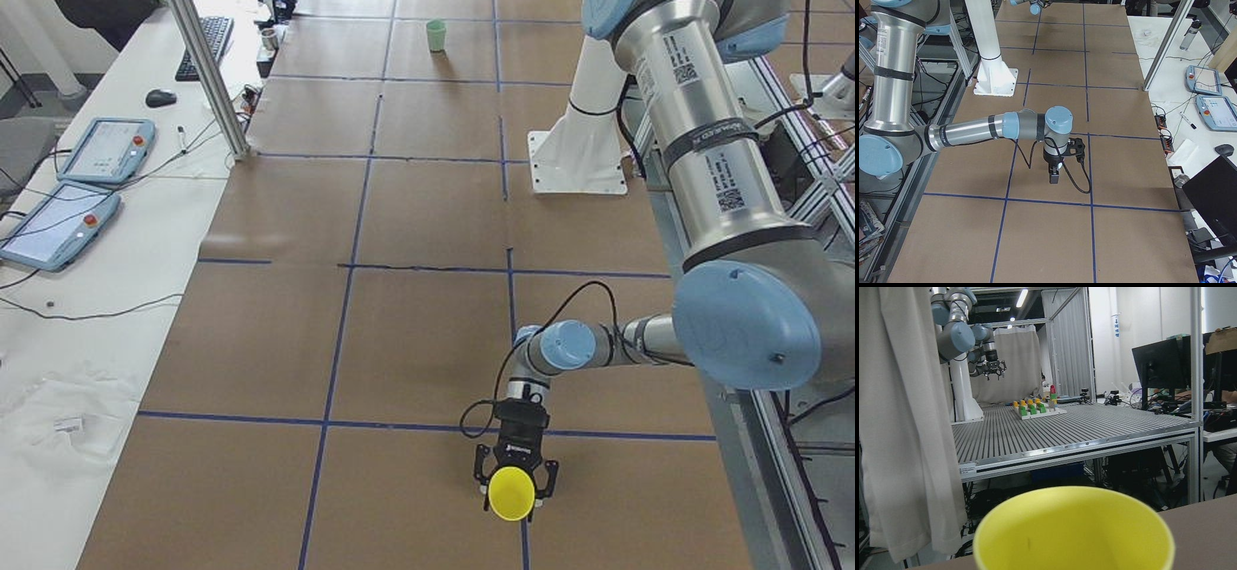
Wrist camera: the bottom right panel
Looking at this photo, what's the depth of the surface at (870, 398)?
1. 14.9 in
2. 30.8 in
2
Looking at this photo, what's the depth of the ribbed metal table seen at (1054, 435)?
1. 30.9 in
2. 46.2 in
2
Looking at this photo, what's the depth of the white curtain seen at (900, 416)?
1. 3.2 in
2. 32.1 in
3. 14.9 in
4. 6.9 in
2
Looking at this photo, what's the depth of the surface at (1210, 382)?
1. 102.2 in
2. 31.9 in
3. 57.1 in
3
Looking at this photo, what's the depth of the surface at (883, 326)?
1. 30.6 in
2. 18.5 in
1
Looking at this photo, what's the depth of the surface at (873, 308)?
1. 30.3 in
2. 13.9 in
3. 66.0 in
1
